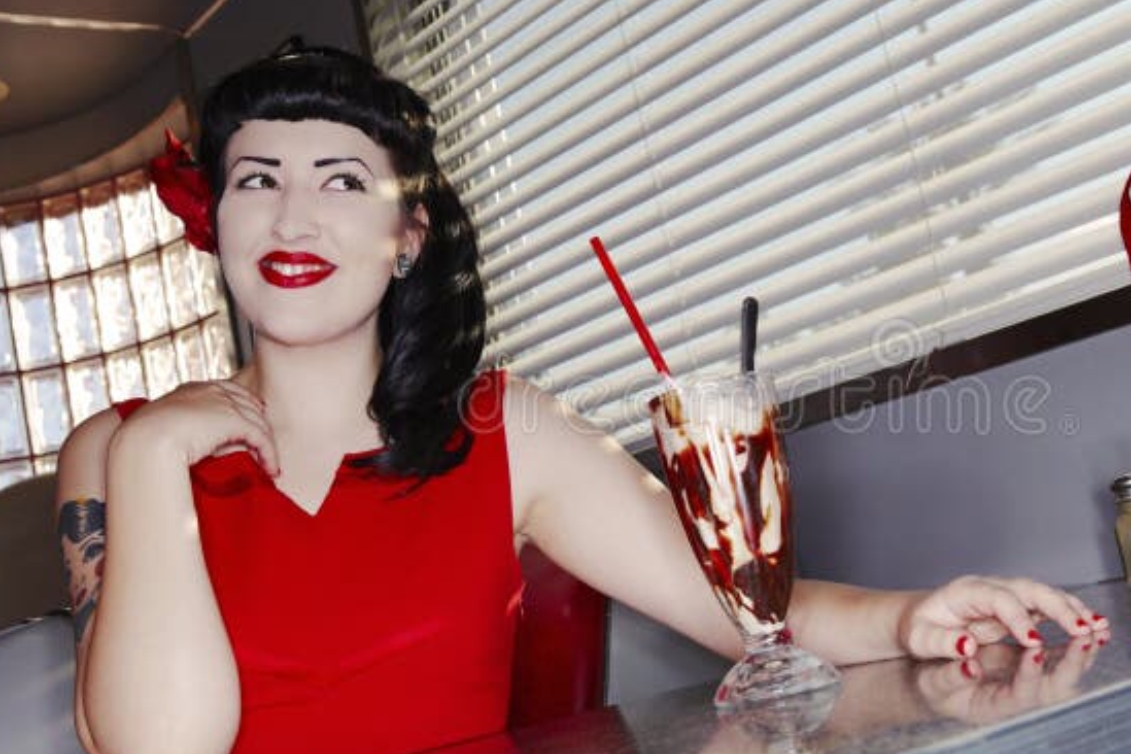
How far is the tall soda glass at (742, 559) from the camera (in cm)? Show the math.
Endpoints: (704, 376), (780, 701)
Real size ≈ 22.0 cm
Apparent size = sqrt((780 - 704)^2 + (701 - 376)^2) = 334 px
Focal length ≈ 1410 px
Distance = focal length * real size / apparent size = 1410 * 22.0 / 334 = 92.9 cm
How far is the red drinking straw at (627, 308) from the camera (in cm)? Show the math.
Endpoints: (593, 236), (669, 382)
Real size ≈ 13.8 cm
Apparent size = sqrt((669 - 593)^2 + (382 - 236)^2) = 165 px
Distance = focal length * real size / apparent size = 1410 * 13.8 / 165 = 117.9 cm
